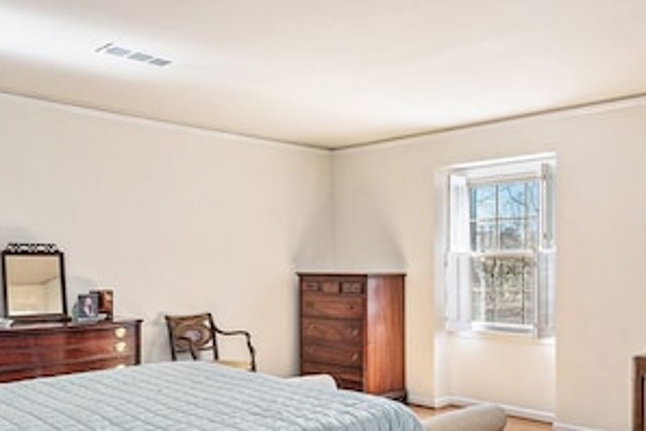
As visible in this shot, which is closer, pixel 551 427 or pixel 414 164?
pixel 551 427

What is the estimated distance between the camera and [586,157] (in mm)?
4907

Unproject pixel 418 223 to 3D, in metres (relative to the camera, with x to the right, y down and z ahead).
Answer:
(0.88, 0.07, 6.13)

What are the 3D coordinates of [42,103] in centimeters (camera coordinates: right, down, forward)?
(-195, -79, 512)

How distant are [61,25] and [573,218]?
11.7 feet

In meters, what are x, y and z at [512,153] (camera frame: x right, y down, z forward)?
(1.54, -0.50, 5.42)

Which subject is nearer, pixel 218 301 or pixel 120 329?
pixel 120 329

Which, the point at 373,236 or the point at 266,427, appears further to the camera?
the point at 373,236

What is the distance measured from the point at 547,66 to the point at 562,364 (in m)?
2.31

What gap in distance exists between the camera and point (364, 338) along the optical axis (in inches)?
232

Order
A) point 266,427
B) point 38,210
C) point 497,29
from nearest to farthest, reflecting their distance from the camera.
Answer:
1. point 266,427
2. point 497,29
3. point 38,210

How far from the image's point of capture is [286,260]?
6.56 metres

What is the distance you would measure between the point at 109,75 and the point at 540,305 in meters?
3.55

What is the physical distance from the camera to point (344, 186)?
6.88 metres

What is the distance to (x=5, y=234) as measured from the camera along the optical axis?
16.2ft

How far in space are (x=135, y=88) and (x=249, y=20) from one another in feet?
5.25

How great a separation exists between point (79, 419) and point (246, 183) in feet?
13.4

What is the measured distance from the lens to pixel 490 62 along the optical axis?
12.7 feet

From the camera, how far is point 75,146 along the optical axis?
17.3ft

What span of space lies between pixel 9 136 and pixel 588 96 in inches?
157

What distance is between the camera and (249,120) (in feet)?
18.6

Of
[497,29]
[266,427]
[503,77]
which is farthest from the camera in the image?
[503,77]

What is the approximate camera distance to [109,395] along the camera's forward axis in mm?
2737
